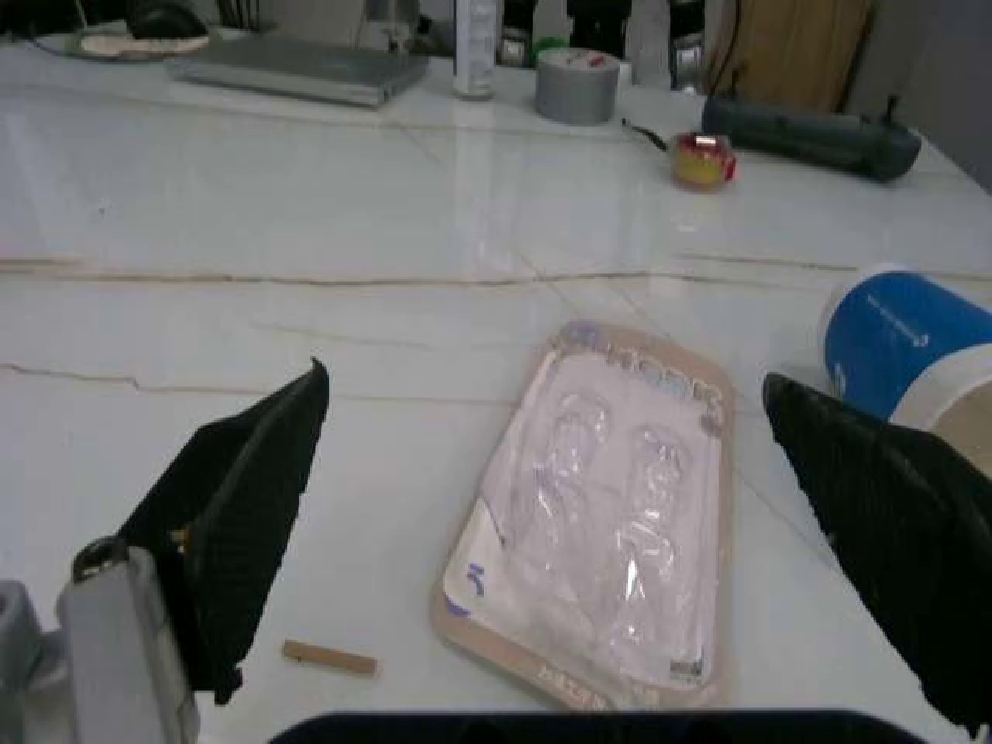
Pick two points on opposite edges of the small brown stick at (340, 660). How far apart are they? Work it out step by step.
True span ≈ 3.6 cm
Edge pixels: (283, 648), (375, 668)
Apparent span = √((375 - 283)² + (668 - 648)²) = 94 px
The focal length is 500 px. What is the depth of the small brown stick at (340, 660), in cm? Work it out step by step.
Distance from the camera = focal length · true span / apparent span = 500 · 3.6 / 94 = 19.1 cm
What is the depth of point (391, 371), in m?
0.298
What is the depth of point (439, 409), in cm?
27.8
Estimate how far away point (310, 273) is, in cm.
36.5
